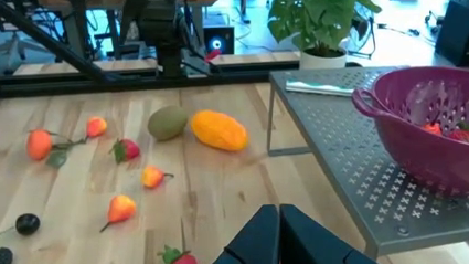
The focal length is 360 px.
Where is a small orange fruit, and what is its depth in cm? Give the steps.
Pixel: (38, 138)
Endpoints: (39, 129), (39, 159)
Apparent size = 159 - 129 = 30 px
Actual size ~ 4.5 cm
Depth = focal length * actual size / apparent size = 360 * 4.5 / 30 = 54.0 cm
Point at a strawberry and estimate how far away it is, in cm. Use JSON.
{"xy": [180, 262], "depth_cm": 37.5}
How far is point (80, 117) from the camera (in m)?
0.663
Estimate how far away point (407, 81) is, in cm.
33.4
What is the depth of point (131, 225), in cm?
44.6
